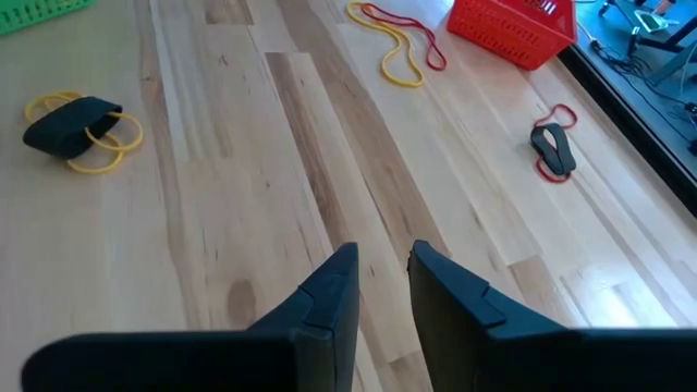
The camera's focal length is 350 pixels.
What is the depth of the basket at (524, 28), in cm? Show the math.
Physical size ≈ 13.1 cm
Edges: (460, 34), (575, 34)
Size in pixels = 575 - 460 = 115 px
Depth = focal length * physical size / size in pixels = 350 * 13.1 / 115 = 39.9 cm
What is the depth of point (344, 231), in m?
0.251
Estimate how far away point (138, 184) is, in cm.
22.6
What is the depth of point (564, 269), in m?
0.292
